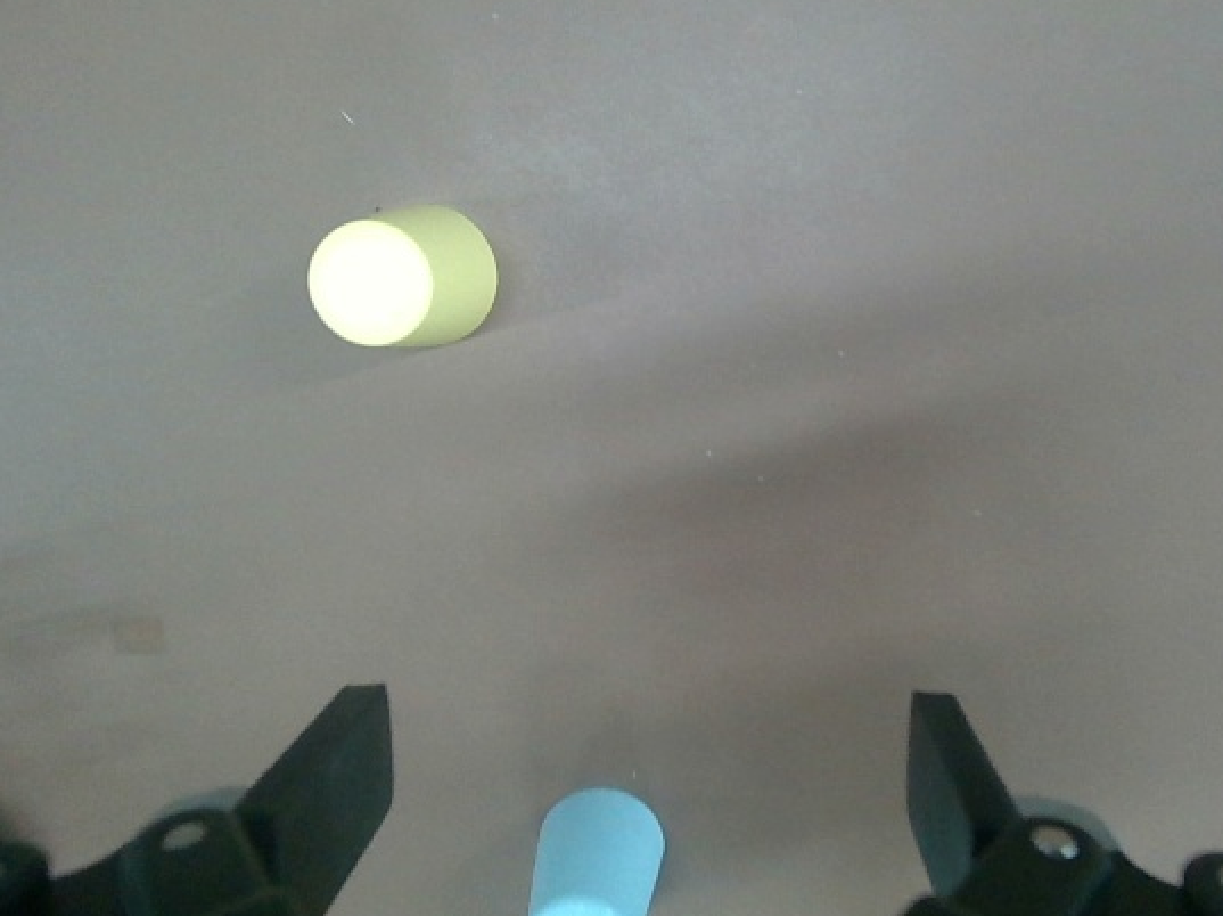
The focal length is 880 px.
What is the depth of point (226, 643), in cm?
51.3
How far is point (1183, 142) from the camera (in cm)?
45.8
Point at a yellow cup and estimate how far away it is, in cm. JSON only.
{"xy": [397, 279], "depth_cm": 39.3}
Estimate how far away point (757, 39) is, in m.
0.45
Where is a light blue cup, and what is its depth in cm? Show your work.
Pixel: (600, 867)
Edge pixels: (537, 856), (662, 867)
Size in the image = √((662 - 537)² + (867 - 856)²) = 125 px
True size ≈ 7.2 cm
Distance = focal length · true size / size in the image = 880 · 7.2 / 125 = 50.7 cm
